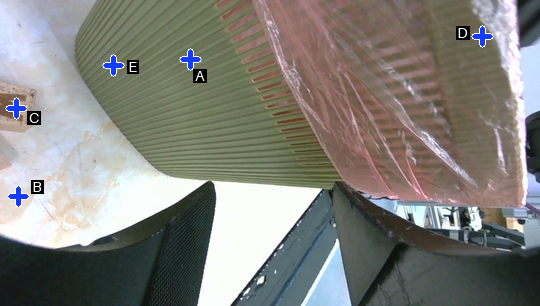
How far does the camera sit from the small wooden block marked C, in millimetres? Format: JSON {"answer_mm": 196}
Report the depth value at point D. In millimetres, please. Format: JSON {"answer_mm": 78}
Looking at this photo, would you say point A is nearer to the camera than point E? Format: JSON {"answer": true}
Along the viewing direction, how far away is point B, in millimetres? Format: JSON {"answer_mm": 214}
